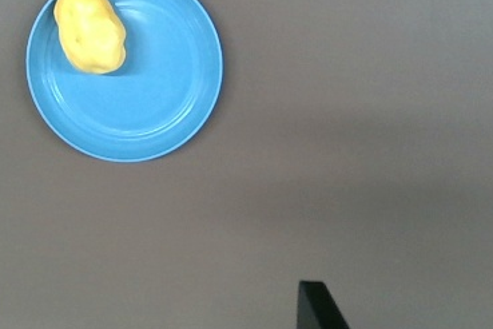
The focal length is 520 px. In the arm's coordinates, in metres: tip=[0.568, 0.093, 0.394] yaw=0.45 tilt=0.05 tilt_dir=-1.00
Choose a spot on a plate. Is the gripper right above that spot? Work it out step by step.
Plate: pixel (155, 102)
Spot straight below the gripper: (168, 101)
Offset right in the picture ~ -0.014 m
Offset up in the picture ~ -0.002 m
Picture right, in the arm's axes = (cos(yaw), sin(yaw)) = (cos(0.45), sin(0.45)) = (0.900, 0.435)
Picture up, in the arm's axes = (-sin(yaw), cos(yaw)) = (-0.435, 0.900)
Move = offset right * picture right + offset up * picture up = -0.014 * (0.900, 0.435) + (-0.002) * (-0.435, 0.900) = (-0.012, -0.008) m
Target = tip + move = (0.568, 0.093) + (-0.012, -0.008) = (0.556, 0.085) m
Distance to move = sqrt((-0.012)**2 + (-0.008)**2) = 0.014 m
Lined up (within 0.02 m)? 0.014 < 0.02, so yes
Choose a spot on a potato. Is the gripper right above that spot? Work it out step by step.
Potato: pixel (90, 28)
Spot straight below the gripper: (168, 101)
Offset right in the picture ~ -0.072 m
Offset up in the picture ~ 0.076 m
Picture right, in the arm's axes = (cos(yaw), sin(yaw)) = (cos(0.45), sin(0.45)) = (0.900, 0.435)
Picture up, in the arm's axes = (-sin(yaw), cos(yaw)) = (-0.435, 0.900)
Move = offset right * picture right + offset up * picture up = -0.072 * (0.900, 0.435) + 0.076 * (-0.435, 0.900) = (-0.098, 0.037) m
Target = tip + move = (0.568, 0.093) + (-0.098, 0.037) = (0.470, 0.130) m
Distance to move = sqrt((-0.098)**2 + 0.037**2) = 0.105 m
Lined up (within 0.02 m)? 0.105 >= 0.02, so no
